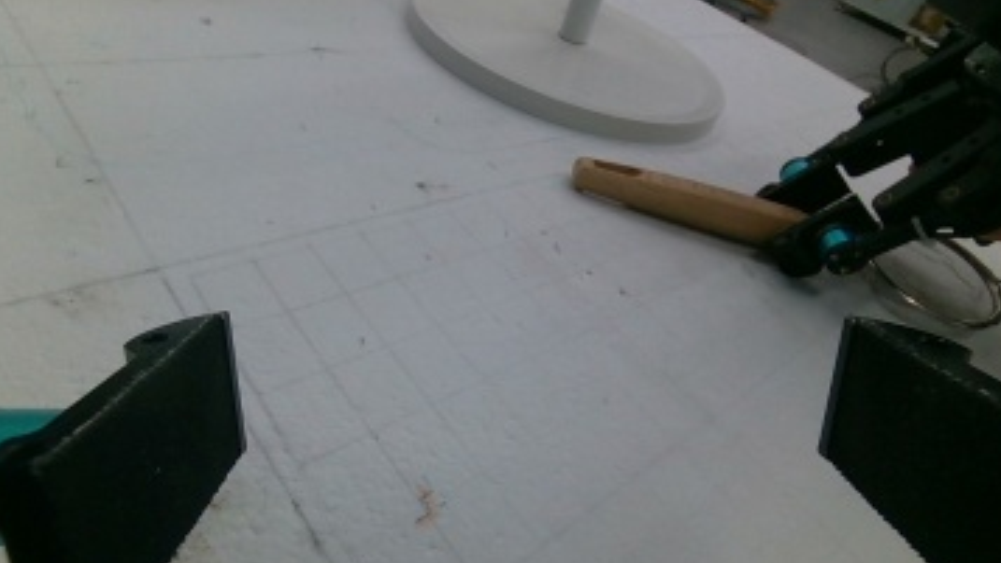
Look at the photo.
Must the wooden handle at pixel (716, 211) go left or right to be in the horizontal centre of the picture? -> left
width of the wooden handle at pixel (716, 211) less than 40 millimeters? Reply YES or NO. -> YES
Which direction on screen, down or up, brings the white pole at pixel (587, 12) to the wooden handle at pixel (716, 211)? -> down
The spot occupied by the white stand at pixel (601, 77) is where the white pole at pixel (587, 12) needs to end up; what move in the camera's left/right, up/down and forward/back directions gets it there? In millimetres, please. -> 5 millimeters to the right, 46 millimeters down and 17 millimeters back
